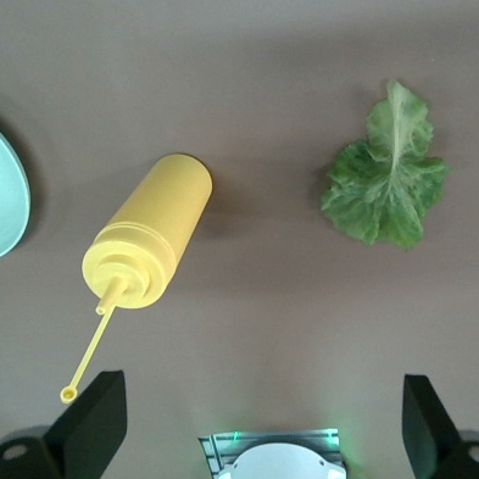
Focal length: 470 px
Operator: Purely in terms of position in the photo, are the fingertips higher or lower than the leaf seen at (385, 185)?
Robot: The fingertips are lower in the photo.
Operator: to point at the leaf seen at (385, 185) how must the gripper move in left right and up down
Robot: 9.6 cm right and 5.2 cm up, roughly.
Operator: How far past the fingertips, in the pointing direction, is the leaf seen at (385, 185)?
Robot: About 29.9 cm.
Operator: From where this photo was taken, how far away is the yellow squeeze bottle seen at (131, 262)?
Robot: The yellow squeeze bottle seen at (131, 262) sits about 32.4 cm away.
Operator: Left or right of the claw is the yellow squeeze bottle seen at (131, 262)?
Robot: Left, that's it.
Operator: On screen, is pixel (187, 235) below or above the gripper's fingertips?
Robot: In the shot, pixel (187, 235) is above the gripper's fingertips.
